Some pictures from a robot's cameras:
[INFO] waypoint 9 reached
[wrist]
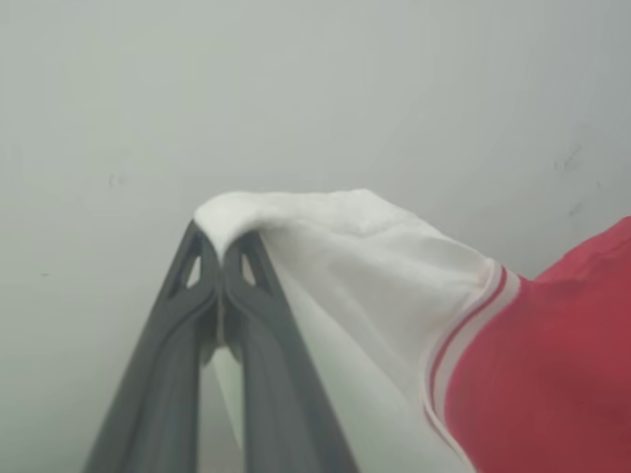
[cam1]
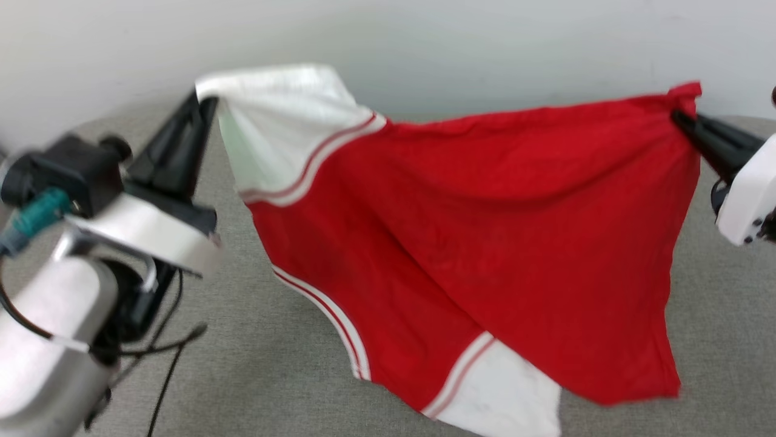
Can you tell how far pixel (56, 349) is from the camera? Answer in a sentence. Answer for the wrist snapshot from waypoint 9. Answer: It's roughly 0.544 meters from the lens.
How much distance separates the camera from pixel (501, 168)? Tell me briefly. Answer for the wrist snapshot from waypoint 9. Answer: Depth: 0.733 meters.
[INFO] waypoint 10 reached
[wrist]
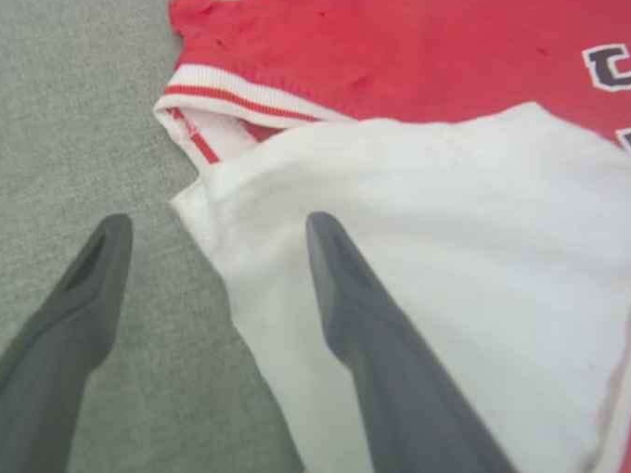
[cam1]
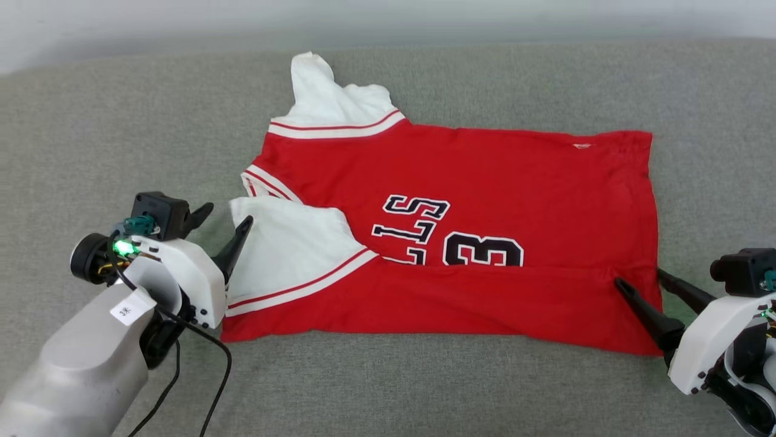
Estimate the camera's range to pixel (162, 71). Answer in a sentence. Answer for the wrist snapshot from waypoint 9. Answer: Its depth is about 0.500 meters.
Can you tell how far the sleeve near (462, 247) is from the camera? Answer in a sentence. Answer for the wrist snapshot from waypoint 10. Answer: I'd say 0.137 meters.
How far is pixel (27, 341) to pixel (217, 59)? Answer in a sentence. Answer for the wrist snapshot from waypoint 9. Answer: I get 0.422 meters.
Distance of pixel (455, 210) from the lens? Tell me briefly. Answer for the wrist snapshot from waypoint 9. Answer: 0.721 meters or so.
